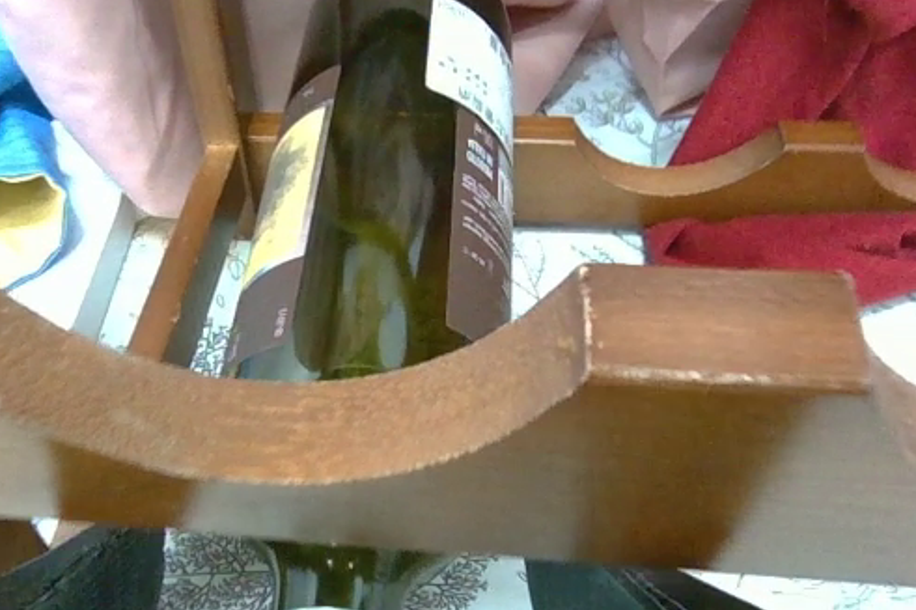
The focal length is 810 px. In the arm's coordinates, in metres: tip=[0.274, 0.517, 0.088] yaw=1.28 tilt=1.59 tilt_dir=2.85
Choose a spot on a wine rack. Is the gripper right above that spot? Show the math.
Wine rack: at (334, 428)
Where the gripper would land: (353, 590)
Offset right in the image: about 0.003 m
Offset up in the image: about -0.023 m, ignoring height (the point only appears above the landing spot because of the viewpoint)
Image right, in the arm's axes = (cos(yaw), sin(yaw)) = (cos(1.28), sin(1.28)) = (0.287, 0.958)
Image up, in the arm's axes = (-sin(yaw), cos(yaw)) = (-0.958, 0.287)
Move = offset right * image right + offset up * image up = 0.003 * (0.287, 0.958) + (-0.023) * (-0.958, 0.287) = (0.023, -0.004) m
Goal = tip + move = (0.274, 0.517) + (0.023, -0.004) = (0.297, 0.513) m
Length of the move = sqrt(0.023^2 + (-0.004)^2) = 0.023 m
Lined up (within 0.02 m)? 0.023 >= 0.02, so no
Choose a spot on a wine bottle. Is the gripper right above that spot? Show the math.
Wine bottle: at (372, 241)
Where the gripper would land: (353, 590)
Offset right in the image: about 0.007 m
Offset up in the image: about 0.078 m
Image right, in the arm's axes = (cos(yaw), sin(yaw)) = (cos(1.28), sin(1.28)) = (0.287, 0.958)
Image up, in the arm's axes = (-sin(yaw), cos(yaw)) = (-0.958, 0.287)
Move = offset right * image right + offset up * image up = 0.007 * (0.287, 0.958) + 0.078 * (-0.958, 0.287) = (-0.073, 0.029) m
Goal = tip + move = (0.274, 0.517) + (-0.073, 0.029) = (0.201, 0.546) m
Length of the move = sqrt((-0.073)^2 + 0.029^2) = 0.079 m
Lined up (within 0.02 m)? 0.079 >= 0.02, so no
